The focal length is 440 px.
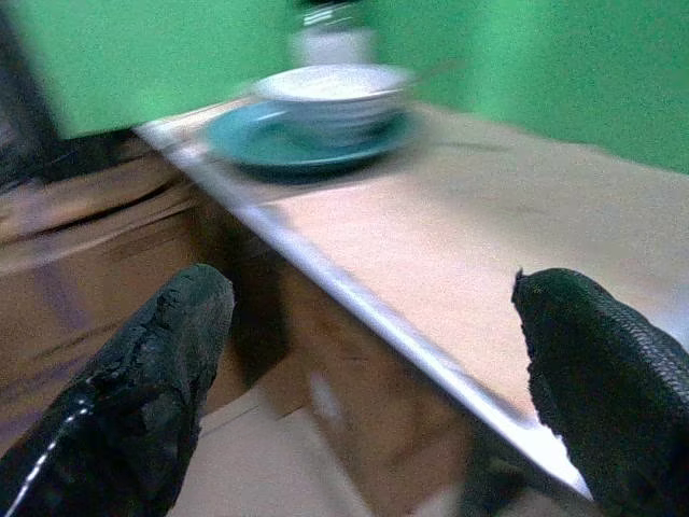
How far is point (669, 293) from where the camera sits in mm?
257

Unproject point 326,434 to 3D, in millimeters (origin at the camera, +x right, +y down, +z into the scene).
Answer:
(-33, 347, 848)

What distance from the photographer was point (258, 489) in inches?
32.13

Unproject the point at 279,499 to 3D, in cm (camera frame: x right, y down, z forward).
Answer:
(-11.8, 44.8, 80.3)

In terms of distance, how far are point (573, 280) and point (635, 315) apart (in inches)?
0.56

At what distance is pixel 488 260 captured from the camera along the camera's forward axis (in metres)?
0.293

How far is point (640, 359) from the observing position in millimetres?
64

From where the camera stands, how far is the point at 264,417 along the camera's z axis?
929 mm

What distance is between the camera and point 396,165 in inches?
16.80

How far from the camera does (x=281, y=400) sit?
3.102ft

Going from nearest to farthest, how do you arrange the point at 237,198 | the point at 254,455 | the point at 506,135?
the point at 237,198 < the point at 506,135 < the point at 254,455

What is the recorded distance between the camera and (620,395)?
6.6 centimetres

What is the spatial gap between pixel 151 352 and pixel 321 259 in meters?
0.236

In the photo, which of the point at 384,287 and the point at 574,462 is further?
the point at 384,287

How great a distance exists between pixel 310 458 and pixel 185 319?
0.873 m

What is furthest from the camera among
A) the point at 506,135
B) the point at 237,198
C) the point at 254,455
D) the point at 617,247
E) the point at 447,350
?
the point at 254,455

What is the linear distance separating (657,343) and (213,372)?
0.076 metres

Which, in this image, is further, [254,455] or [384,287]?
[254,455]

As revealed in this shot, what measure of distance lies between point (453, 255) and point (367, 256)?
2.31 inches

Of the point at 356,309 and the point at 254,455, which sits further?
the point at 254,455

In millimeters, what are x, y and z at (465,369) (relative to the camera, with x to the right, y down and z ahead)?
(60, 57, 216)

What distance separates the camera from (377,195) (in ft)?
1.235
